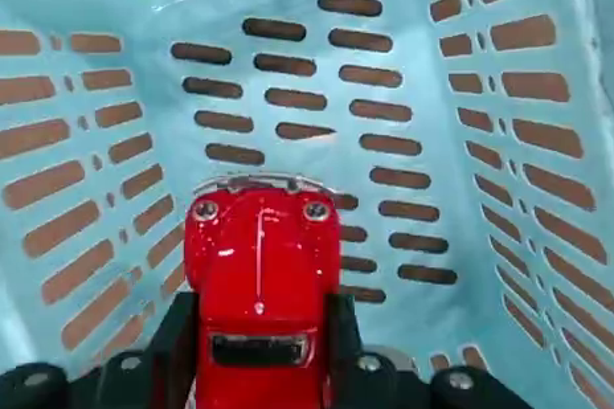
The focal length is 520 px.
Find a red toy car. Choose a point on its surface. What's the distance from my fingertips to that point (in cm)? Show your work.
Where the fingertips would meet: at (266, 319), depth ≈ 15.6 cm
Red toy car: at (261, 278), depth ≈ 13.1 cm
Ahead = object depth − fingertip depth = 13.1 − 15.6 = -2.5 cm
Right of the fingertips ≈ 0.0 cm
Down from the fingertips ≈ -1.9 cm
Straight-line distance = √(ahead² + right² + down²) = √((-2.5)² + 0.0² + (-1.9)²) = 3.1 cm
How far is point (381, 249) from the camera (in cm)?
32.6
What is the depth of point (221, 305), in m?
0.127
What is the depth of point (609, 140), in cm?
14.8
